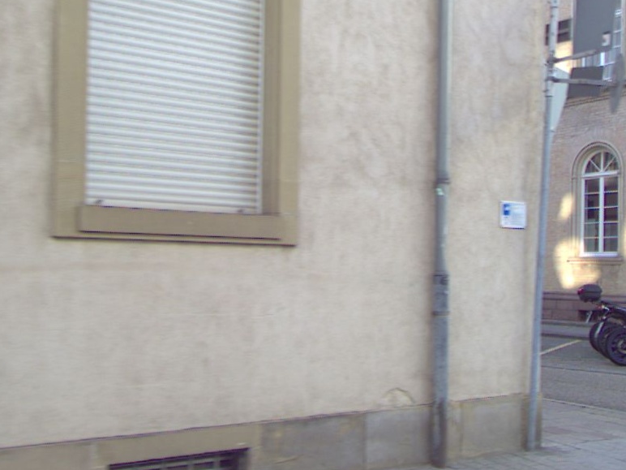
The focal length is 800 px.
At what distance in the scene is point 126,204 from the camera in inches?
187

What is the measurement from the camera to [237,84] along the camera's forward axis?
17.9 ft

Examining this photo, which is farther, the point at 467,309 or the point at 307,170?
the point at 467,309

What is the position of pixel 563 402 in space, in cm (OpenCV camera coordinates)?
(280, 180, 908)

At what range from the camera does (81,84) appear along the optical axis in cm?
480

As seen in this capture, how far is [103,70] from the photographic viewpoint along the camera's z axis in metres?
4.88

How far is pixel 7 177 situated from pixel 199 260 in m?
1.29

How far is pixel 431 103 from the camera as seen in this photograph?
623 cm

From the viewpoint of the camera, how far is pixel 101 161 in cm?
490

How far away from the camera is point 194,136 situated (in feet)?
17.2

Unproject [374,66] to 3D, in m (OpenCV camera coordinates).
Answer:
(0.44, -1.19, 5.92)

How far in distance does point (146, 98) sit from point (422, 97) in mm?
2247

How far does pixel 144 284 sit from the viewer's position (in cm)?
485

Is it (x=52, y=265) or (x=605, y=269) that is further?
(x=605, y=269)

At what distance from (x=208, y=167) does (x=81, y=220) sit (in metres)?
1.04

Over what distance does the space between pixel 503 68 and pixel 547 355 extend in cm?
834

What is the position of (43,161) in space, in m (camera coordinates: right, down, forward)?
(-1.54, -0.40, 4.47)

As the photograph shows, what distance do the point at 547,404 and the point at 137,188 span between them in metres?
5.62

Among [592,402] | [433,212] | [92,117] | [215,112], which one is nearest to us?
[92,117]

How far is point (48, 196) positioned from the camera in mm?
4463

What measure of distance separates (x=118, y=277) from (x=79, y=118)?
3.10 ft

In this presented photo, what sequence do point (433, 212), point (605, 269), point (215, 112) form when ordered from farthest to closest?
point (605, 269), point (433, 212), point (215, 112)

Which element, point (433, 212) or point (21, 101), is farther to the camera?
point (433, 212)
